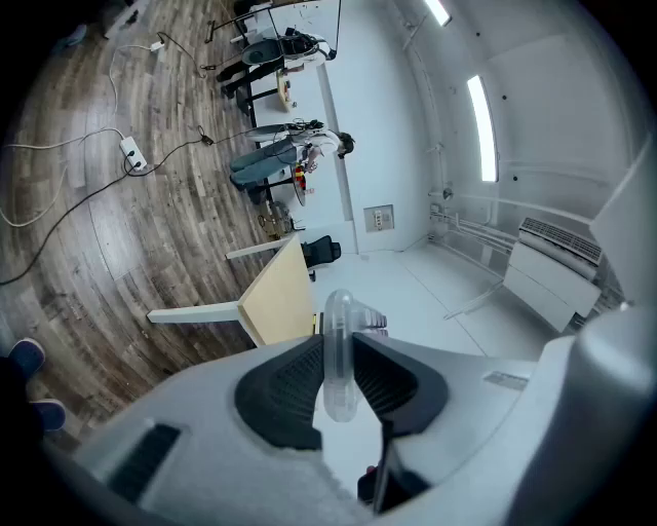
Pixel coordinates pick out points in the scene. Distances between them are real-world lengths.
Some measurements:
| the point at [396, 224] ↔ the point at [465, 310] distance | 1.9 m |
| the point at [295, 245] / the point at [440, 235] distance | 2.7 m |
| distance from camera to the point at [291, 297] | 0.9 m |
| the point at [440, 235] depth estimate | 2.5 m |
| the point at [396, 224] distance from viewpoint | 2.7 m |
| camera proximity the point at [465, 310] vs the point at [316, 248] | the point at [465, 310] |
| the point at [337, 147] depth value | 1.5 m |
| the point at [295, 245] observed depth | 1.2 m |
